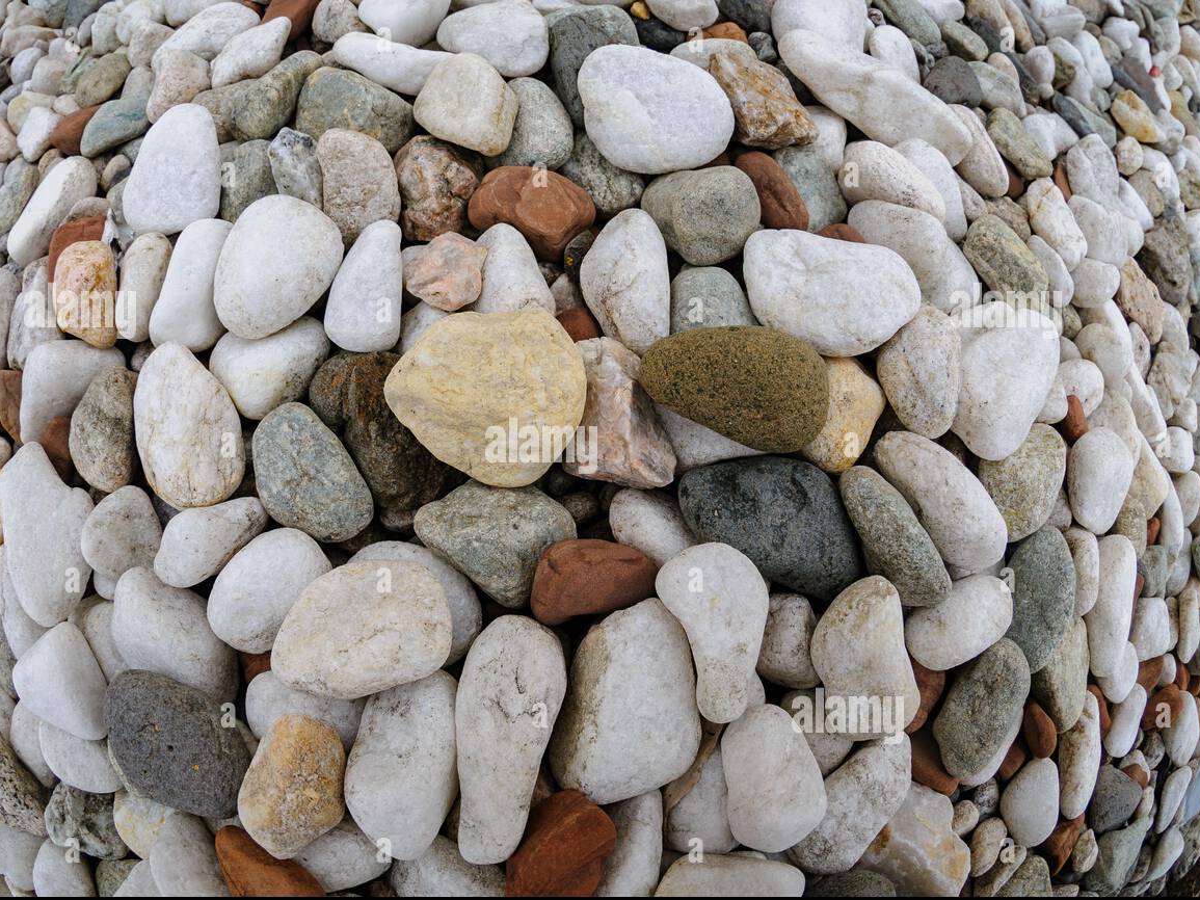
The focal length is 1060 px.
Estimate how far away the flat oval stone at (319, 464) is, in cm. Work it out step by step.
Edges: (269, 412), (345, 542)
Actual size ≈ 5.3 cm
Size in pixels = √((345 − 269)² + (542 − 412)²) = 151 px
Distance from the camera = focal length × actual size / size in pixels = 1060 × 5.3 / 151 = 37.2 cm
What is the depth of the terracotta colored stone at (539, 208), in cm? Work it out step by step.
Edges: (482, 179), (590, 227)
Actual size ≈ 4.5 cm
Size in pixels = √((590 − 482)² + (227 − 179)²) = 118 px
Distance from the camera = focal length × actual size / size in pixels = 1060 × 4.5 / 118 = 40.4 cm
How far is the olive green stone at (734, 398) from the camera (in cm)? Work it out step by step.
Edges: (648, 348), (825, 424)
Actual size ≈ 6.4 cm
Size in pixels = √((825 − 648)² + (424 − 348)²) = 193 px
Distance from the camera = focal length × actual size / size in pixels = 1060 × 6.4 / 193 = 35.2 cm
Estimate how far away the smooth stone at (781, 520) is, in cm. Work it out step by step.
Edges: (687, 471), (863, 574)
Actual size ≈ 7.0 cm
Size in pixels = √((863 − 687)² + (574 − 471)²) = 204 px
Distance from the camera = focal length × actual size / size in pixels = 1060 × 7.0 / 204 = 36.4 cm
